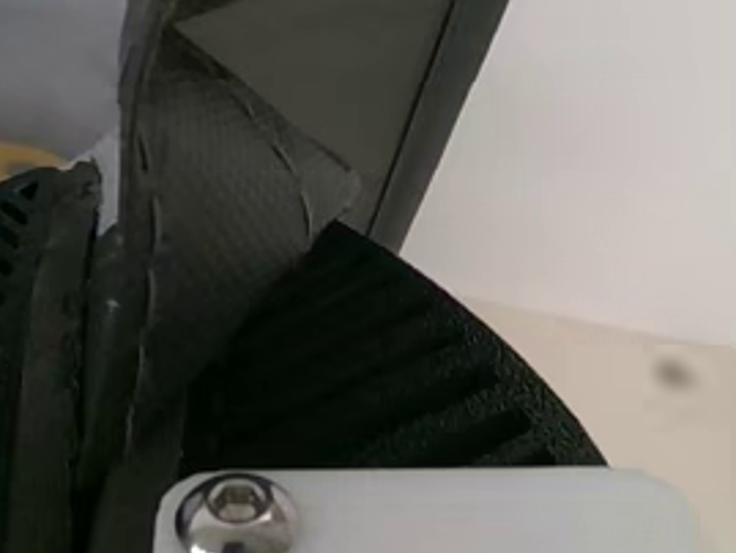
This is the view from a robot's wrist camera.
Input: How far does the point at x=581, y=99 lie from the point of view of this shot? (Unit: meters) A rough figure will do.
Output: 0.41 meters.
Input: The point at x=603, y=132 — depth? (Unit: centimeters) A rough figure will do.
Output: 43 centimeters.
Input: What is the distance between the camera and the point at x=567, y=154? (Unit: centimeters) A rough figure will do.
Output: 44 centimeters.
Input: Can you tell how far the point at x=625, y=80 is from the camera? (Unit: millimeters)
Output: 402 millimeters.
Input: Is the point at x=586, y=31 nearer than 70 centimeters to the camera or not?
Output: Yes.
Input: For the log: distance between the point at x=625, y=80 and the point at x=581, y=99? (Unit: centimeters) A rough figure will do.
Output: 2 centimeters.
